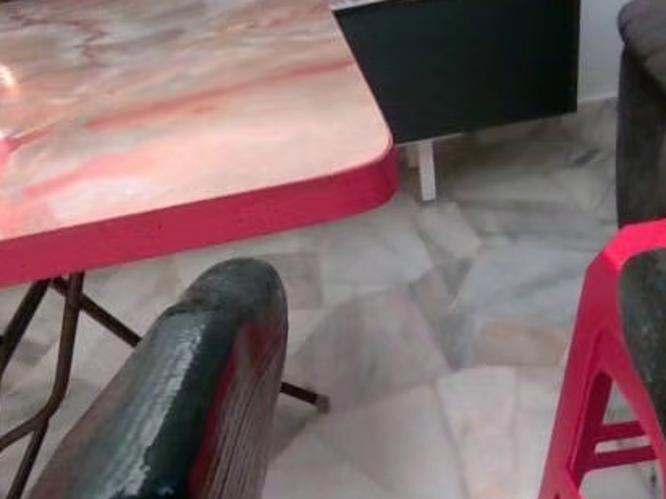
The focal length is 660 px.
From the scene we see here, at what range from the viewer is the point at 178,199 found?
24.8cm

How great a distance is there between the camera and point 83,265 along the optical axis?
25.0cm

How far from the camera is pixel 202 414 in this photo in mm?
62

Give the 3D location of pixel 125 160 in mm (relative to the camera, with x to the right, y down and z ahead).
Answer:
(-92, -39, 297)

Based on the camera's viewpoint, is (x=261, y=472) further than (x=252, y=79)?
No

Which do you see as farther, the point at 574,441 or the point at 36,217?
the point at 574,441

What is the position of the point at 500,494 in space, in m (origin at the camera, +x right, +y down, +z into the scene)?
(0.261, 0.385, 0.983)

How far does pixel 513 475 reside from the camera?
1011 mm

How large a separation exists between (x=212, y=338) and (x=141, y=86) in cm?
37.0

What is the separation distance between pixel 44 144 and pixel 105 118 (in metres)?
0.038

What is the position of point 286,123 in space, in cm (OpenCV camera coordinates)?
(-2.1, -5.8, 30.4)

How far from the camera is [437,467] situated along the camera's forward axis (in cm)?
105.7

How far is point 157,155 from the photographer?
11.58 inches

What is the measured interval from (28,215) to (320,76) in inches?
6.71

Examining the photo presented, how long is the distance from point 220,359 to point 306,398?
1178 mm

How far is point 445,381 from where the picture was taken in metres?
1.229

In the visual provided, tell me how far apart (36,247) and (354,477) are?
922 millimetres

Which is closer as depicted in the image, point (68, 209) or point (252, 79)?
point (68, 209)

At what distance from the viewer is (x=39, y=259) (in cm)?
24.8

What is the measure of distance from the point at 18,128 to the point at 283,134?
0.171 m

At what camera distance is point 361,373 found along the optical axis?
1.290 m

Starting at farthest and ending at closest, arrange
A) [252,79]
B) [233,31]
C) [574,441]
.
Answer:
[574,441] → [233,31] → [252,79]

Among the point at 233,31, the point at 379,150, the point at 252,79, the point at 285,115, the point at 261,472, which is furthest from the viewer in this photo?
the point at 233,31
